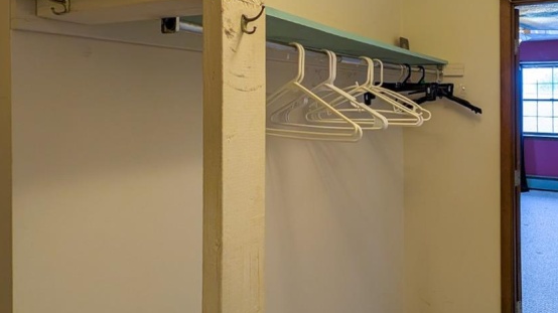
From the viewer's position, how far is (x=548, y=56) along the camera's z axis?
663 cm

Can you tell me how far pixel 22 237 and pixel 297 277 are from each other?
37.6 inches

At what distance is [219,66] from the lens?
2.09 feet

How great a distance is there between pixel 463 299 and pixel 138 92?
207 centimetres

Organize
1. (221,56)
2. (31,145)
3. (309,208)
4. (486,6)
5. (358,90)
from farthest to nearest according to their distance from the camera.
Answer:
(486,6)
(309,208)
(358,90)
(31,145)
(221,56)

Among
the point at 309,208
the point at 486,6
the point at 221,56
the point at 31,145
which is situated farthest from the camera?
the point at 486,6

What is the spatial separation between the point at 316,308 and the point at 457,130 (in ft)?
4.08

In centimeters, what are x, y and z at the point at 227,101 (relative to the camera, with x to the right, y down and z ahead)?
(-6, -7, 64)

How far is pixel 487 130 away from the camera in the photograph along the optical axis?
2.27 m

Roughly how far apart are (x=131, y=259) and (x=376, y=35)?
1604mm

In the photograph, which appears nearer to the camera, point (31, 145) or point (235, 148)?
point (235, 148)

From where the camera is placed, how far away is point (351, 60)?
1682mm

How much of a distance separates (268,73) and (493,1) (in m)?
1.46

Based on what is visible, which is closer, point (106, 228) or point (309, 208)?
point (106, 228)

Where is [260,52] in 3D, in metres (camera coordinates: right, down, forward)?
(-0.02, -0.15, 0.69)

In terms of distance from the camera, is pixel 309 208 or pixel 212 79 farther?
pixel 309 208

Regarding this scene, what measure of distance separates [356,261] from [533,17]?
3.91 metres

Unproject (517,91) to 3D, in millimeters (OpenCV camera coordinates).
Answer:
(1267, -351, 2254)

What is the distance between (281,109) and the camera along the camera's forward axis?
4.52ft

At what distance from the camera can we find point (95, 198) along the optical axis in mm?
1034

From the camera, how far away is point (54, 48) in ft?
3.15

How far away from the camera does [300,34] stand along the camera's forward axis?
1.12 m

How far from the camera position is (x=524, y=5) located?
2221 mm
